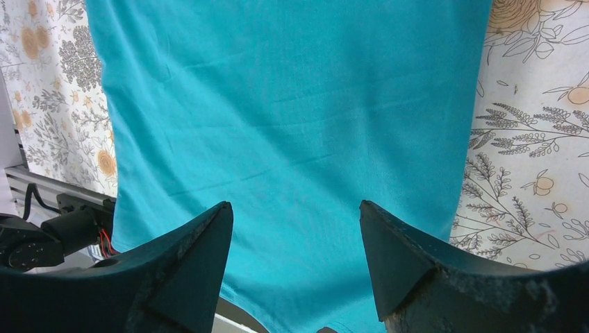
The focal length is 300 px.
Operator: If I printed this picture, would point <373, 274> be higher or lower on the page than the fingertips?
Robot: In the picture, point <373, 274> appears lower than the fingertips.
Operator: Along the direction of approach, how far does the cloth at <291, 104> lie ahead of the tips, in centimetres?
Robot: Close to 14.3 centimetres.
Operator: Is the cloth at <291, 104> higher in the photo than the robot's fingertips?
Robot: Yes.
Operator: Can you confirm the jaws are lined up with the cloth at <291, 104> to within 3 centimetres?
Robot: no
